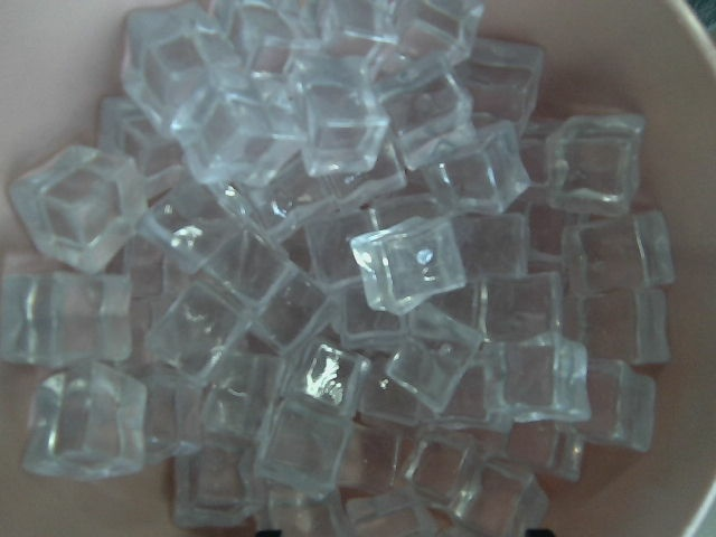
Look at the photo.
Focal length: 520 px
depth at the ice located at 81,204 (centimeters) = 13.0
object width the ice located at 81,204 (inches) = 1.2
